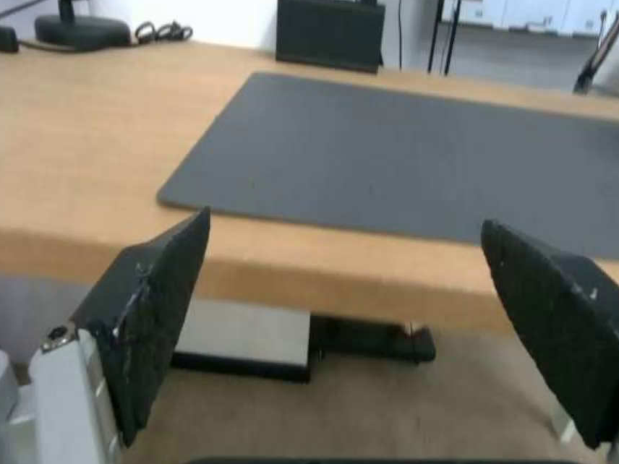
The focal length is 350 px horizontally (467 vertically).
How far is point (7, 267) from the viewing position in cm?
23.3

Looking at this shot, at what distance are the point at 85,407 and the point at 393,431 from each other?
112.0 cm

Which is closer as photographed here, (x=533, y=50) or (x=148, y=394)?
(x=148, y=394)

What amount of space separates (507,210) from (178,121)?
330mm

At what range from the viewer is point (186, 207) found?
0.838ft

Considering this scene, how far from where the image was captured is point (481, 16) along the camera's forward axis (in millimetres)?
2609

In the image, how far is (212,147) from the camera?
1.087ft

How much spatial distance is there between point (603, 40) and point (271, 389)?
2.31 metres

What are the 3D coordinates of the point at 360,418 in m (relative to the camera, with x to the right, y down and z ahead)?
(0.158, 0.433, 1.084)

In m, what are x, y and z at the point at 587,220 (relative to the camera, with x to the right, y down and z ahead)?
(0.236, -0.007, 0.291)

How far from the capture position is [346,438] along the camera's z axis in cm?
103.2

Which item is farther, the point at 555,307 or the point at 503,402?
the point at 503,402

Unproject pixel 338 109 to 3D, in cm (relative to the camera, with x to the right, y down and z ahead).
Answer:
(3.8, -12.1, 46.3)

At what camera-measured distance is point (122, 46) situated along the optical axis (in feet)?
2.09

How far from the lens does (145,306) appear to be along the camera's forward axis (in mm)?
88

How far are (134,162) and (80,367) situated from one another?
26.1 cm

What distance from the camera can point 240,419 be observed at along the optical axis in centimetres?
105.0

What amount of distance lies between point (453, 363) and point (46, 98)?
130.5cm

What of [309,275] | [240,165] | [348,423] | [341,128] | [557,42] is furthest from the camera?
[557,42]

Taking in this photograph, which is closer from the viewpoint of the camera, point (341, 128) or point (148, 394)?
point (148, 394)

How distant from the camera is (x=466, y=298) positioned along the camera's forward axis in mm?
226

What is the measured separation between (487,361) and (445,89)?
965mm

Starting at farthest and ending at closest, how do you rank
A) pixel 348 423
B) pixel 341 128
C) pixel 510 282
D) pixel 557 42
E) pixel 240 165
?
pixel 557 42 > pixel 348 423 > pixel 341 128 > pixel 240 165 > pixel 510 282
